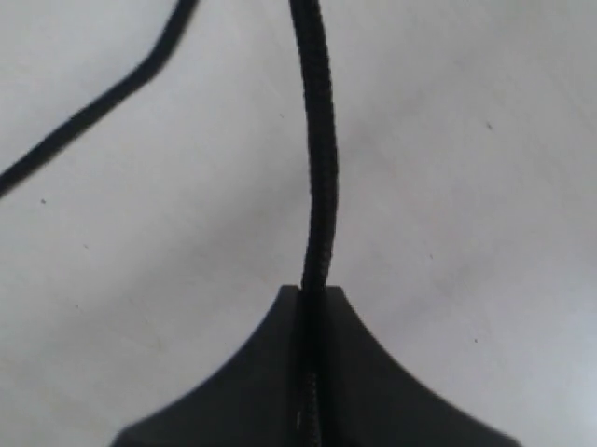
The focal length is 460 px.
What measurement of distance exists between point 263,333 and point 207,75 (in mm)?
123

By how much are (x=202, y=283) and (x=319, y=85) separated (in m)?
0.128

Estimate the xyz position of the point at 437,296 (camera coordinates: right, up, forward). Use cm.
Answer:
(7.0, -4.5, 23.0)

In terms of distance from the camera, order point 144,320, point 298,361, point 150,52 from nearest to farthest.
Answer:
point 298,361 < point 150,52 < point 144,320

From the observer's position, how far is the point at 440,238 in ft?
0.725

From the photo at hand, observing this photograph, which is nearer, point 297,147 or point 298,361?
point 298,361

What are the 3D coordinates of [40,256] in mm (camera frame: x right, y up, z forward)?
(-106, -21, 192)

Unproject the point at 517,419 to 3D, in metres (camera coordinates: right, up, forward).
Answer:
(0.124, -0.121, 0.262)

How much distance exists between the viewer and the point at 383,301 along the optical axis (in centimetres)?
22.6

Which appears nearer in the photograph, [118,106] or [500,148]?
[118,106]

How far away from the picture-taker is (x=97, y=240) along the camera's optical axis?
0.635 ft

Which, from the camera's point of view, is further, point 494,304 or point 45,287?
point 494,304

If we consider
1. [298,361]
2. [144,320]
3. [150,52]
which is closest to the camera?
[298,361]

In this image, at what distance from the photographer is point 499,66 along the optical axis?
0.202 metres

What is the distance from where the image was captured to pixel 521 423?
0.263 m

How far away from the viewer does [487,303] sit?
23.6 centimetres

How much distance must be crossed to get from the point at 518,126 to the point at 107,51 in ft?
0.581

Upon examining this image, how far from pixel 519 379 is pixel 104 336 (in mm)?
215

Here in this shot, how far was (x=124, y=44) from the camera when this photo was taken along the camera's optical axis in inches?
6.86

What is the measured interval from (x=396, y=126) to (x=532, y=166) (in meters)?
0.071

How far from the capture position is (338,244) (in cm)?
21.3

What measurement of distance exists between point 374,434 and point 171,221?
15.5 centimetres

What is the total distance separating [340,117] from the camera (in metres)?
0.196
